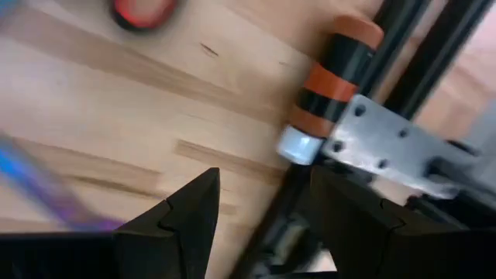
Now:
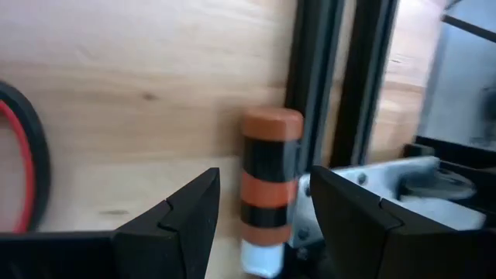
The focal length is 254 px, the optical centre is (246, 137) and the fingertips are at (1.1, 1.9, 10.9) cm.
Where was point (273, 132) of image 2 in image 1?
[355, 32]
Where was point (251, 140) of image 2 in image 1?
[333, 34]
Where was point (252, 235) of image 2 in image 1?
[300, 117]
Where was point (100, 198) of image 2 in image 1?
[206, 32]
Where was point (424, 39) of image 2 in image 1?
out of view
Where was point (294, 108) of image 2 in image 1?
[380, 25]
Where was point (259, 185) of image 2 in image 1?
[323, 75]
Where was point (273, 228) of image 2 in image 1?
[320, 117]
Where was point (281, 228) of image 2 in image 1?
[326, 120]
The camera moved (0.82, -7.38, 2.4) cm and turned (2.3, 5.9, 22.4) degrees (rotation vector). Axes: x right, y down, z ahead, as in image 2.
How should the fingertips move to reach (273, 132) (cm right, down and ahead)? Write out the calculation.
Match in image 1: (355, 32)
Lens distortion: small
Without the rotation = (355, 32) rotated by (-2.3, -5.9, -22.4) degrees = (281, 19)
Shift in y = 19 - 132 = -113 px
Pixels from centre = 19 - 137 = -118 px
Depth = (focal length * move down - pixels from centre * move ahead) / shift = (254 * (-7.38) - (-118) * 2.4) / (-113) = (-1874.52 - (-283.2)) / (-113) = -1591.32 / (-113) = 14.1 cm
Right of the camera = (x - centre x) * depth / focal length = (273 - 246) * 14.1 / 254 = 1.5 cm
Down from the camera = (y - centre y) * depth / focal length = (132 - 137) * 14.1 / 254 = -0.3 cm
From the fingertips = (right, down, depth) - fingertips = (1.5, -0.3, 14.1) - (1.1, 1.9, 10.9) = (0.4, -2.2, 3.2) cm
Between the fingers? no
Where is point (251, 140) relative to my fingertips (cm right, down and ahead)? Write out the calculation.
Match in image 1: (333, 34)
Lens distortion: small
Without the rotation = (333, 34) rotated by (-2.3, -5.9, -22.4) degrees = (262, 28)
Shift in y = 28 - 140 = -112 px
Pixels from centre = 28 - 137 = -109 px
Depth = (focal length * move down - pixels from centre * move ahead) / shift = (254 * (-7.38) - (-109) * 2.4) / (-112) = (-1874.52 - (-261.6)) / (-112) = -1612.92 / (-112) = 14.4 cm
Right of the camera = (x - centre x) * depth / focal length = (251 - 246) * 14.4 / 254 = 0.3 cm
Down from the camera = (y - centre y) * depth / focal length = (140 - 137) * 14.4 / 254 = 0.2 cm
From the fingertips = (right, down, depth) - fingertips = (0.3, 0.2, 14.4) - (1.1, 1.9, 10.9) = (-0.8, -1.7, 3.5) cm
Between the fingers? no
